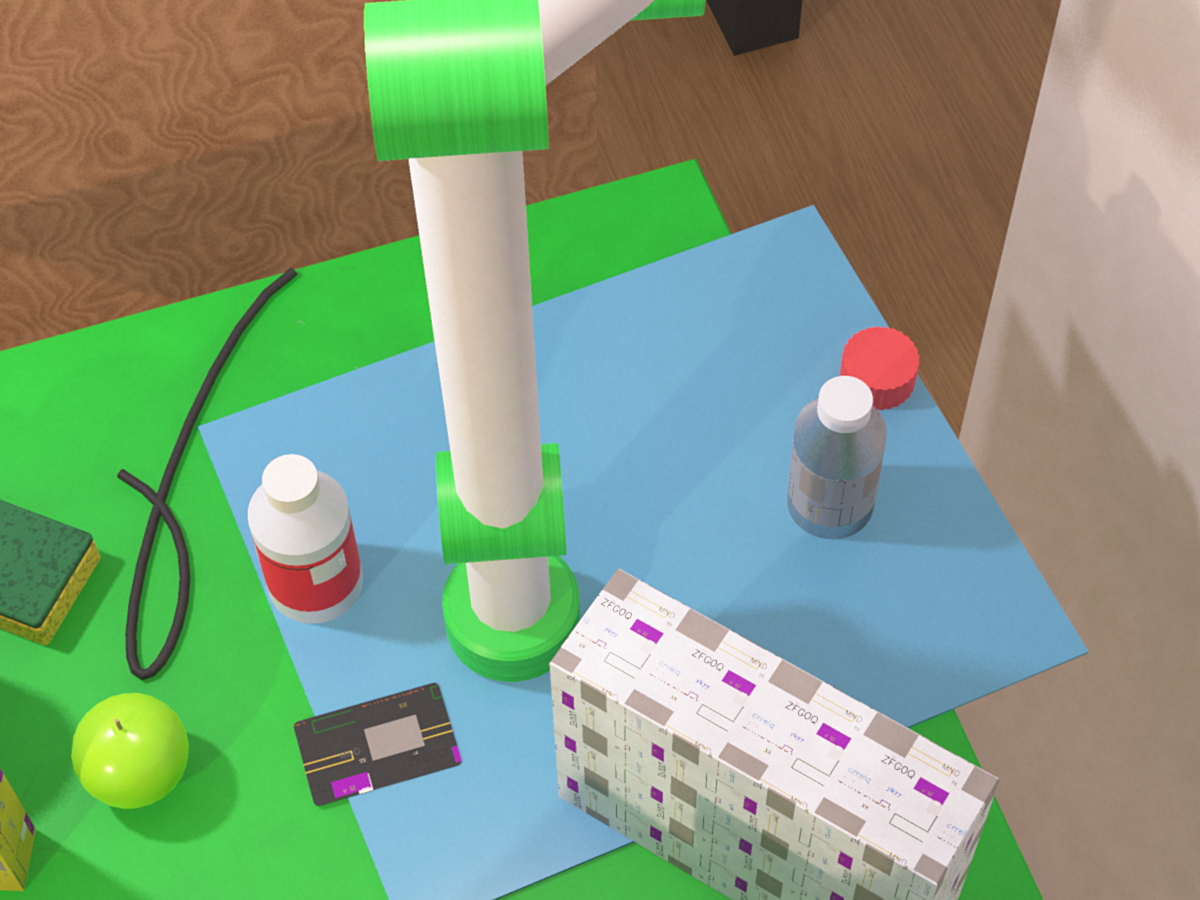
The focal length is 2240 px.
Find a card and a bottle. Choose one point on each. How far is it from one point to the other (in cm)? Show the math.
Card: pixel (376, 744), depth ~ 127.2 cm
Bottle: pixel (836, 460), depth ~ 127.0 cm
Gap in the image plane ~ 30.6 cm
Depth gap = 127.2 - 127.0 = 0.2 cm
Total distance = sqrt(gap in the image plane**2 + depth gap**2) = sqrt(30.6**2 + 0.2**2) = 30.6 cm
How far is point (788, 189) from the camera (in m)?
2.66
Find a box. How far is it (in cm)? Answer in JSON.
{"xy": [752, 762], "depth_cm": 108.1}
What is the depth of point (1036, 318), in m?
1.72
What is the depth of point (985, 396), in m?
1.88
